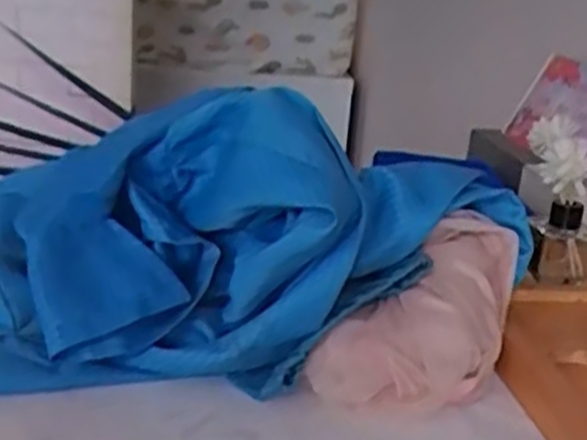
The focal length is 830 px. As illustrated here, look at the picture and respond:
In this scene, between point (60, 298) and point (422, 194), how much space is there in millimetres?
233

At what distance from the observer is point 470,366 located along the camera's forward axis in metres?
0.480

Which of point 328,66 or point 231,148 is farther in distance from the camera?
point 328,66

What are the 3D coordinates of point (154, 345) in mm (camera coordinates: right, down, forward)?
(-80, 72, 482)

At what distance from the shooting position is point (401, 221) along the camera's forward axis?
0.532 m

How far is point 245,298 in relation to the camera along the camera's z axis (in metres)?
0.474

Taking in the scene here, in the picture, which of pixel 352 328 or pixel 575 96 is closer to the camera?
pixel 352 328

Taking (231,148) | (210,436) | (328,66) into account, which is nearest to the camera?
(210,436)

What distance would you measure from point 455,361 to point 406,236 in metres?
0.095

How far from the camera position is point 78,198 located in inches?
20.20

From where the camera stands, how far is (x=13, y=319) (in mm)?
519

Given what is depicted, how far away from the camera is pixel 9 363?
484mm

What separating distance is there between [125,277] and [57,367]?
67 mm

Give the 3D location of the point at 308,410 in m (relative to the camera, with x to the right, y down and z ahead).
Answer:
(0.009, 0.107, 0.467)

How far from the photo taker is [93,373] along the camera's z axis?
18.89 inches

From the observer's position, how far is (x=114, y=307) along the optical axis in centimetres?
48.7

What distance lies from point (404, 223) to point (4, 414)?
260mm

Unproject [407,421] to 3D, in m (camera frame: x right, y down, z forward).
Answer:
(0.063, 0.111, 0.456)

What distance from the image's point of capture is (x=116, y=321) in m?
0.475

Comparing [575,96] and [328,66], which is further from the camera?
[328,66]

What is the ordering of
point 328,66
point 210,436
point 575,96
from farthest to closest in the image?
point 328,66 > point 575,96 > point 210,436

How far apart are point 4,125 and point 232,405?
98.8 cm

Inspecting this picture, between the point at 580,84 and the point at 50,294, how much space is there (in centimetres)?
55.1
